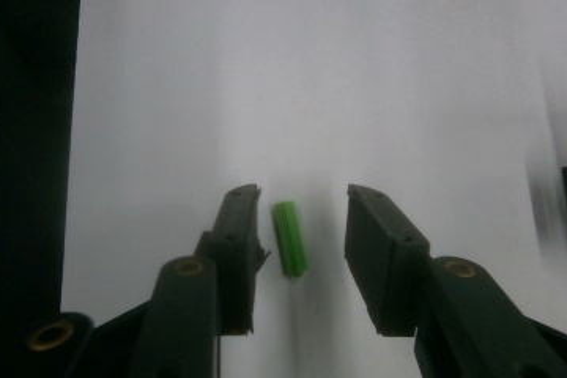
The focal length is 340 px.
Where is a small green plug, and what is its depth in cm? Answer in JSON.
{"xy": [290, 238], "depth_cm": 11.5}
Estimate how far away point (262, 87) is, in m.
0.128
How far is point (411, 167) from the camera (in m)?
0.124
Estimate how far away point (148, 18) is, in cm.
13.1
